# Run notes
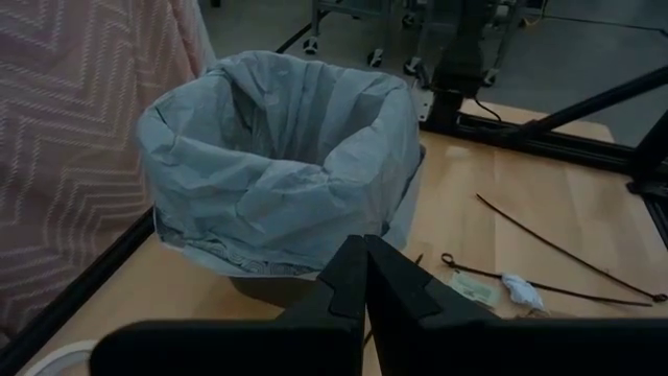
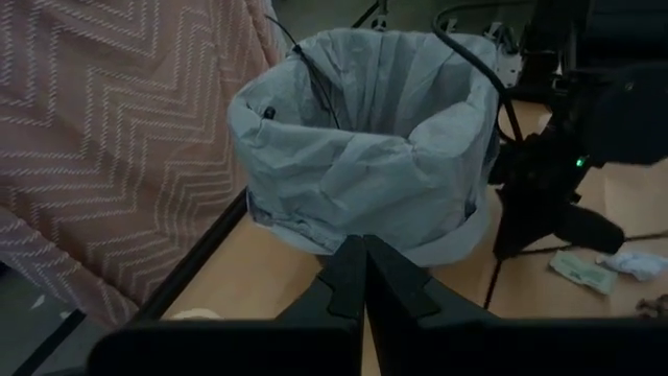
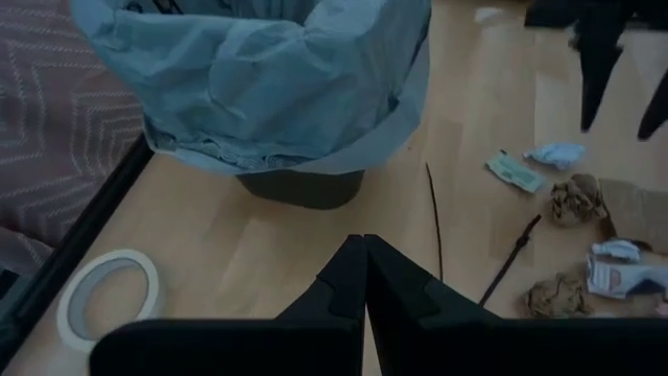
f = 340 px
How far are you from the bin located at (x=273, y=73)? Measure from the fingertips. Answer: 122 millimeters
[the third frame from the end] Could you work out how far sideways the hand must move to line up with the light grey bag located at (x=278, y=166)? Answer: left 48 millimeters
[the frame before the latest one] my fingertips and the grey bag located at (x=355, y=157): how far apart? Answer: 110 millimeters
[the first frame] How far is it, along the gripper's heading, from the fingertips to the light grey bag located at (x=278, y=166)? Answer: 112 millimeters
